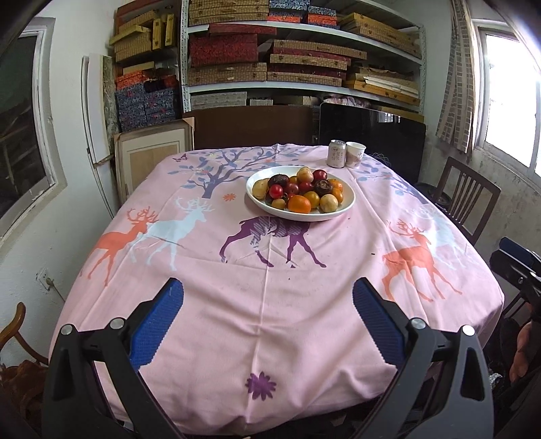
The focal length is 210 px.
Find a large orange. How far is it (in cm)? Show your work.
Pixel: (299, 205)
Edges: (288, 202), (311, 205)
Size in pixels = sqrt((311 - 288)^2 + (205 - 202)^2) = 23 px
Physical size ≈ 4.5 cm
Distance from the camera = focal length * physical size / size in pixels = 210 * 4.5 / 23 = 41.1 cm
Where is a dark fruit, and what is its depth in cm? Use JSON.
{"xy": [322, 188], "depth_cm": 45.2}
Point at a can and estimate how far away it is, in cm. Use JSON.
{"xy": [337, 147], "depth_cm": 65.0}
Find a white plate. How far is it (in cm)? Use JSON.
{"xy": [324, 217], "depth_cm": 38.9}
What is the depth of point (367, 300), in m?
0.090
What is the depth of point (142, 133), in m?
1.204
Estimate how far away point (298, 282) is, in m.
0.299
